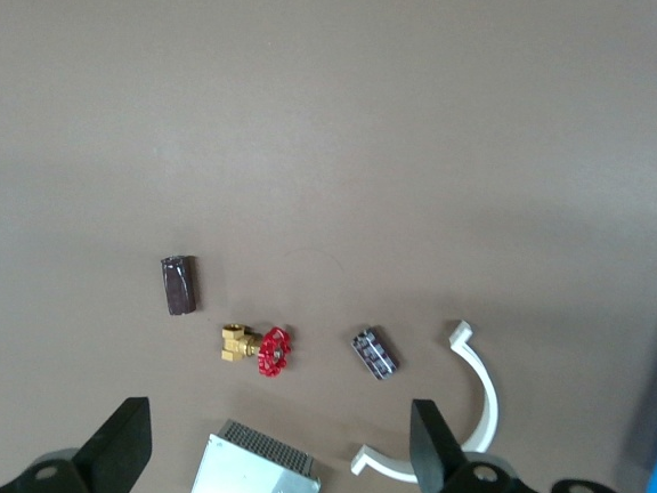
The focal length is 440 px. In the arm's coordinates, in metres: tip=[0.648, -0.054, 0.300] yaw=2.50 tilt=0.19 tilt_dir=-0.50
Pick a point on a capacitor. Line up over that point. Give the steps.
Capacitor: at (178, 285)
Spot straight below the gripper: (352, 282)
Offset right in the picture ~ -0.183 m
Offset up in the picture ~ -0.003 m
Picture right, in the arm's axes = (cos(yaw), sin(yaw)) = (cos(2.50), sin(2.50)) = (-0.801, 0.598)
Picture up, in the arm's axes = (-sin(yaw), cos(yaw)) = (-0.598, -0.801)
Move = offset right * picture right + offset up * picture up = -0.183 * (-0.801, 0.598) + (-0.003) * (-0.598, -0.801) = (0.148, -0.107) m
Goal = tip + move = (0.648, -0.054) + (0.148, -0.107) = (0.796, -0.161) m
Length of the move = sqrt(0.148**2 + (-0.107)**2) = 0.183 m
Lined up before the move (within 0.02 m)? 0.183 >= 0.02, so no
